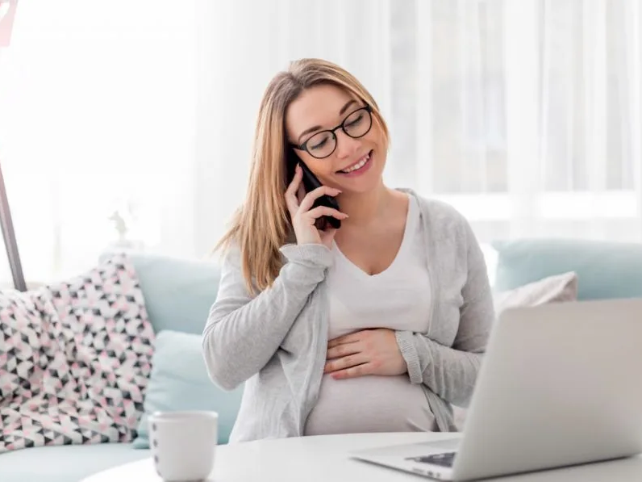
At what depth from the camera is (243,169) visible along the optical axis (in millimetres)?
3489

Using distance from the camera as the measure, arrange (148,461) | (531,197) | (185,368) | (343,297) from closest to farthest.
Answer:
(148,461)
(343,297)
(185,368)
(531,197)

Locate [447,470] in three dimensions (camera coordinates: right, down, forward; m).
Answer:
(0.13, 0.24, 1.03)

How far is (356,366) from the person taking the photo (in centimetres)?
162

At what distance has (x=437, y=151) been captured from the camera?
11.0ft

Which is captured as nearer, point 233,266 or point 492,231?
point 233,266

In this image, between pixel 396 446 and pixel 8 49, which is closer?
pixel 396 446

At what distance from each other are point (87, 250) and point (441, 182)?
1.30 m

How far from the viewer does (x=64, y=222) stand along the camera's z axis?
140 inches

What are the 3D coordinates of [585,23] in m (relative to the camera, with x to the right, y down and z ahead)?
(0.87, -0.72, 3.27)

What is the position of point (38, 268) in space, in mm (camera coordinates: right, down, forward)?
(-1017, 99, 3566)

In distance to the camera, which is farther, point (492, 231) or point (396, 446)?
point (492, 231)

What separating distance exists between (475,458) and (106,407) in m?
1.73

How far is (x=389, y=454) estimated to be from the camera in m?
1.15

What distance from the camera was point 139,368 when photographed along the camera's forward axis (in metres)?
2.64

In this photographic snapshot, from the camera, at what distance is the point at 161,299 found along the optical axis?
276 cm

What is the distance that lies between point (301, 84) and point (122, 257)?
4.03 ft

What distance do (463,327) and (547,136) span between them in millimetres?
1653

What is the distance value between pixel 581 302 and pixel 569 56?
2490 millimetres

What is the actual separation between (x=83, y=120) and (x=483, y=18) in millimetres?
1454

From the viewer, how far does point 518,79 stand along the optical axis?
3309 millimetres

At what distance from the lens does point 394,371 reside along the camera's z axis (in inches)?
63.8

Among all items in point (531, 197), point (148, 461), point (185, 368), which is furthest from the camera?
point (531, 197)
